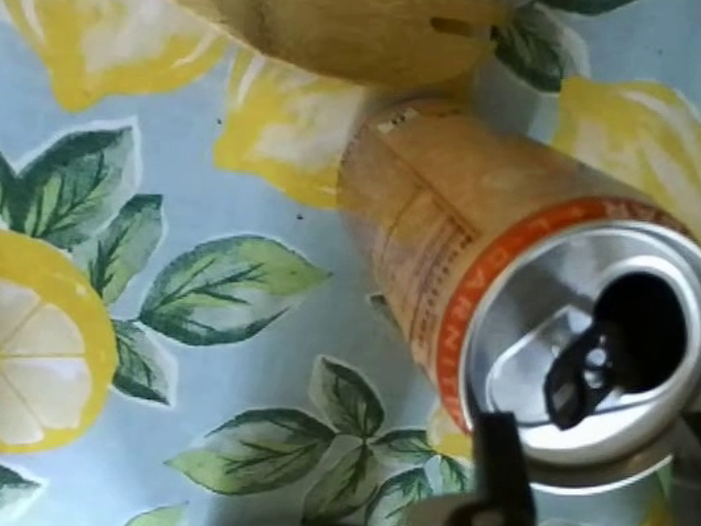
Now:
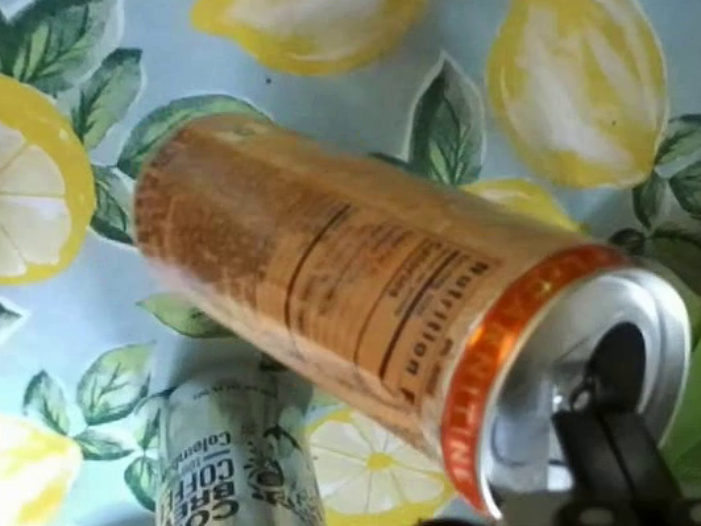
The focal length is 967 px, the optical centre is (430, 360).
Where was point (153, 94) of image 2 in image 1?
[176, 240]
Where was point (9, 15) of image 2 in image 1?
[19, 168]
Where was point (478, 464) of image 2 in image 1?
out of view
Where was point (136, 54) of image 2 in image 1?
[156, 200]
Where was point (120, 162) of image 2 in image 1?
[142, 315]
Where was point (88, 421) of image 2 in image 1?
out of view
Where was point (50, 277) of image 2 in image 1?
[70, 441]
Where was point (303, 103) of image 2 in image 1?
[338, 238]
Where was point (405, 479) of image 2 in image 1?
out of view
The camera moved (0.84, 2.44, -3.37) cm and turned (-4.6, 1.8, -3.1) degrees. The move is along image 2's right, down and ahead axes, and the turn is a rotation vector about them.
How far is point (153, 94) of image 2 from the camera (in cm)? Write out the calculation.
Match in image 1: (176, 240)
Lens distortion: small
Corrected for the turn = (176, 240) rotated by (4.6, -1.8, 3.1) degrees = (149, 144)
Disparity in y = 144 - 94 = 50 px
Pixels from centre = 144 - 360 = -216 px
Depth = (focal length * move down - pixels from centre * move ahead) / disparity = (967 * 2.44 - (-216) * (-3.37)) / 50 = (2359.48 - 727.92) / 50 = 1631.56 / 50 = 32.6 cm
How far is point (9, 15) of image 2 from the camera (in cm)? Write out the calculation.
Match in image 1: (19, 168)
Lens distortion: small
Corrected for the turn = (19, 168) rotated by (4.6, -1.8, 3.1) degrees = (-13, 59)
Disparity in y = 59 - 15 = 44 px
Pixels from centre = 59 - 360 = -301 px
Depth = (focal length * move down - pixels from centre * move ahead) / disparity = (967 * 2.44 - (-301) * (-3.37)) / 44 = (2359.48 - 1014.37) / 44 = 1345.11 / 44 = 30.6 cm
